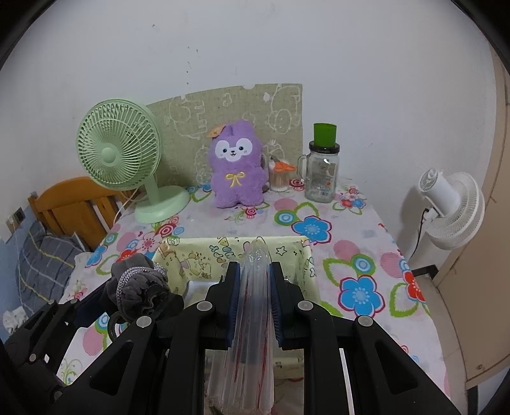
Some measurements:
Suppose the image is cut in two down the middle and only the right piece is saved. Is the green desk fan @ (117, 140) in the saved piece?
no
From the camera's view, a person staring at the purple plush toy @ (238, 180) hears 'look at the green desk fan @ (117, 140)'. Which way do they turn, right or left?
left
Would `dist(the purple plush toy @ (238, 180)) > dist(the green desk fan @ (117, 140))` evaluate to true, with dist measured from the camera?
yes
